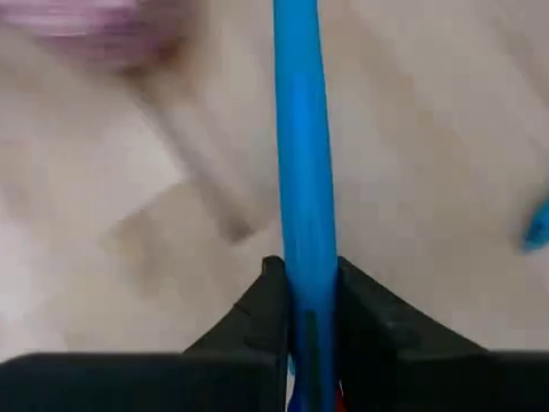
### what is distance between point (220,112) and point (192,163)
I need it in mm. A rough figure will do. Reply in plain English.
The 3D distance between point (220,112) and point (192,163) comes to 21 millimetres.

### Which one is more in the foreground, point (263,135) or point (318,152)? Reply in plain English.
When point (263,135) and point (318,152) are compared by distance to the camera, the closer is point (318,152).

### How far away from the viewer does point (451,113) sit, in mm? A rough figure will do. Reply in plain English.
Point (451,113) sits 136 millimetres from the camera.

### Find the depth of point (399,143). I need it in mm. A rough figure will do. Reply in plain English.
The camera's distance to point (399,143) comes out to 136 millimetres.

### What distance is point (463,37) from the camera at, in mm? A rough figure will do. Reply in plain English.
Along the camera's viewing axis, point (463,37) is 136 millimetres out.

### i need the depth for point (192,163)
I need it in mm. A rough figure will do. Reply in plain English.
Looking through the camera, point (192,163) is about 139 millimetres away.

